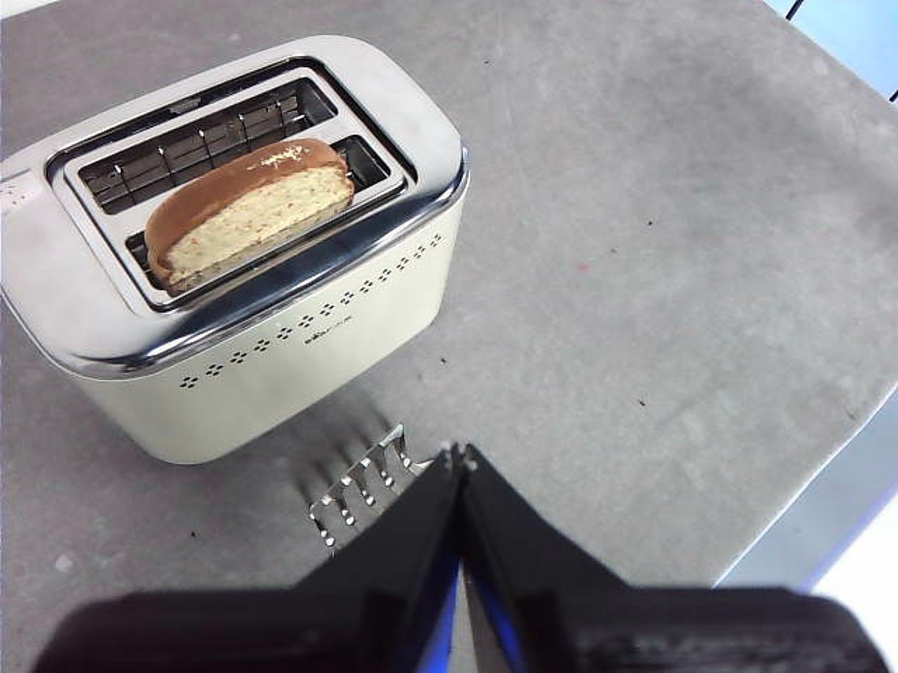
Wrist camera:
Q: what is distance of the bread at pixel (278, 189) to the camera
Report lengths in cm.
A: 29.3 cm.
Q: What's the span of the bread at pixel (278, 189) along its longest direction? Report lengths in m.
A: 0.098 m.
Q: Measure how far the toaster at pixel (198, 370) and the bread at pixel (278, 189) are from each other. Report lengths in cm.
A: 10.5 cm.
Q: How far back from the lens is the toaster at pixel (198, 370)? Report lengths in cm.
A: 32.8 cm.
